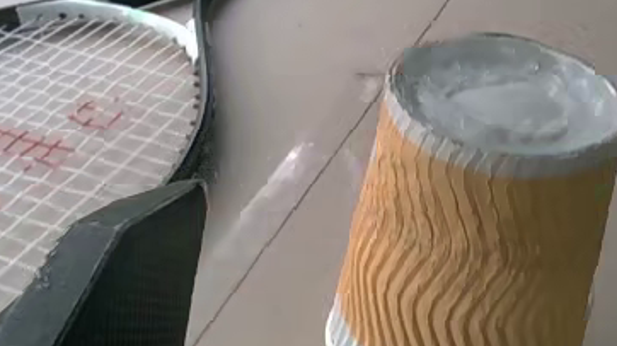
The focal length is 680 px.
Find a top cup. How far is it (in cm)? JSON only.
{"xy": [481, 232], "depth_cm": 14.1}
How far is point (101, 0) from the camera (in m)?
0.489
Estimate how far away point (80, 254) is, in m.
0.072
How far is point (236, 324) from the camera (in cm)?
29.5
